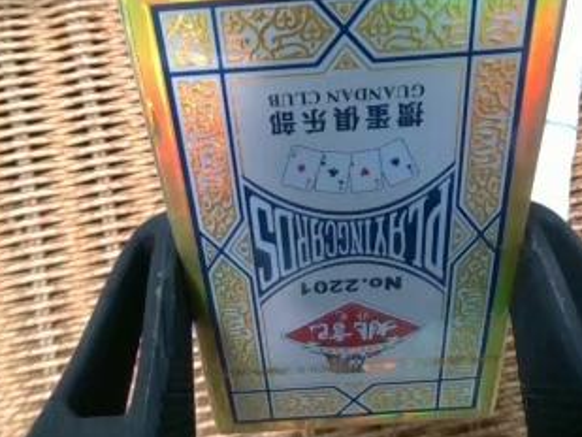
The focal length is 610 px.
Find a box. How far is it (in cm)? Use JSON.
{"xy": [345, 49], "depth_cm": 8.3}
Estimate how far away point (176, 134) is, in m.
0.092
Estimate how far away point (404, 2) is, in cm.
7.9
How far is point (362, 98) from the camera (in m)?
0.087
